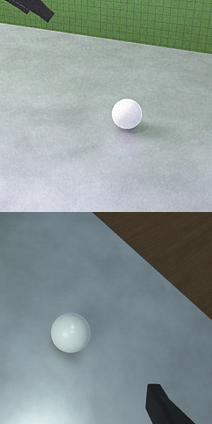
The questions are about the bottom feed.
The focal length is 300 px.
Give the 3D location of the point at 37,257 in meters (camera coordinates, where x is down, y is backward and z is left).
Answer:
(-0.082, -0.390, 0.093)

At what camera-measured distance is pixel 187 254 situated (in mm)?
1642

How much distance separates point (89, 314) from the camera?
0.363 metres

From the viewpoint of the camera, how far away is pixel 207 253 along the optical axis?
168.2 cm

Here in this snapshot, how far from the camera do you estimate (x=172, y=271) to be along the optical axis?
5.069 ft

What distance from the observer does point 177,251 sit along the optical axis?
1635 mm

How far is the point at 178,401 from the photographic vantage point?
333 mm

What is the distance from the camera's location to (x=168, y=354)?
36.0cm

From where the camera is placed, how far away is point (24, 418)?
28.3cm

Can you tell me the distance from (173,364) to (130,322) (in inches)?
2.73

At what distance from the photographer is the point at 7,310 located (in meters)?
0.338

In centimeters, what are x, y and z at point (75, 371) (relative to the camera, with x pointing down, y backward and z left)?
(5.8, -32.0, 3.3)

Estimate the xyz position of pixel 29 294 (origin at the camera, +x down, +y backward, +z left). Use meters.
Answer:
(-0.028, -0.356, 0.095)
